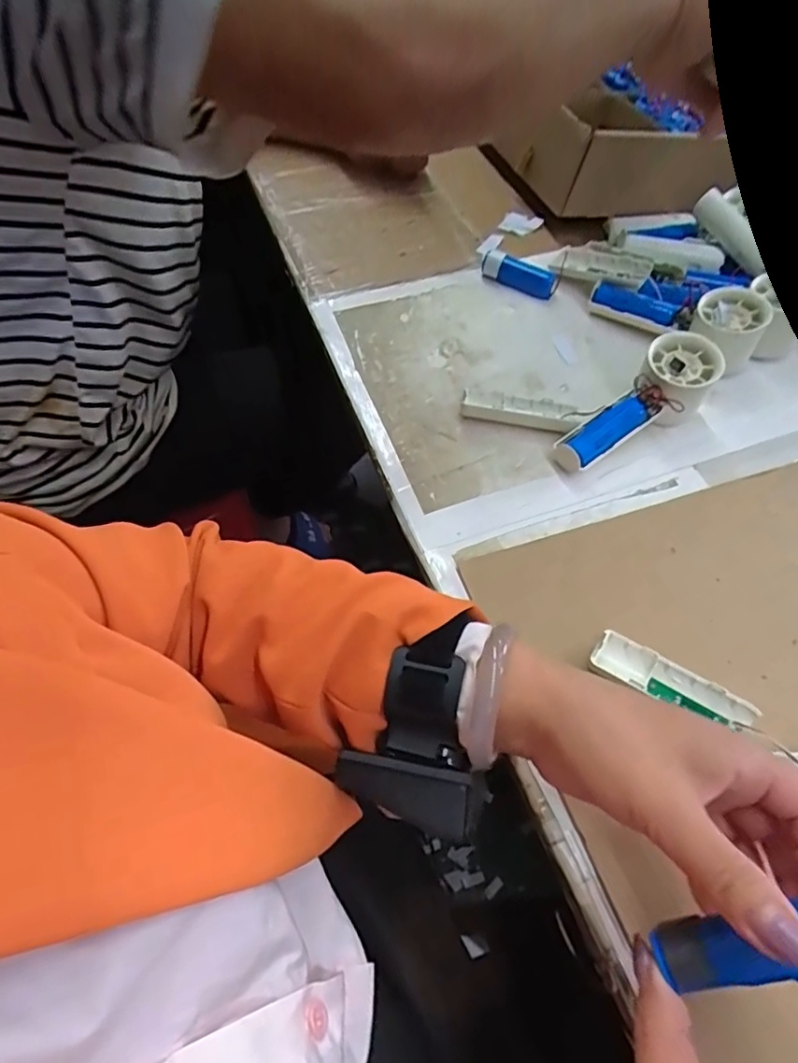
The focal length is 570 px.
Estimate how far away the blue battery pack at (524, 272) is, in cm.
56.8
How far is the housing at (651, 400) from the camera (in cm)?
45.2
